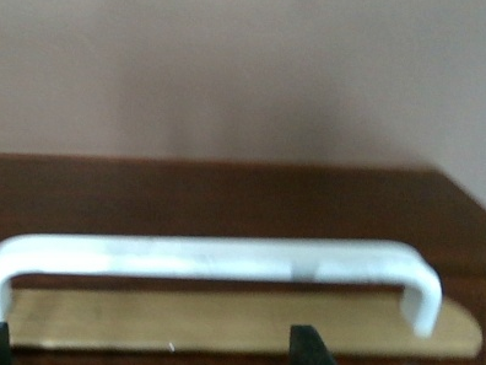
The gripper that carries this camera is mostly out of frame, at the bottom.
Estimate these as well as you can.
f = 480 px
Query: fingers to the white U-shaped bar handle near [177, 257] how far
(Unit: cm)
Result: About 3.4 cm from the white U-shaped bar handle near [177, 257].
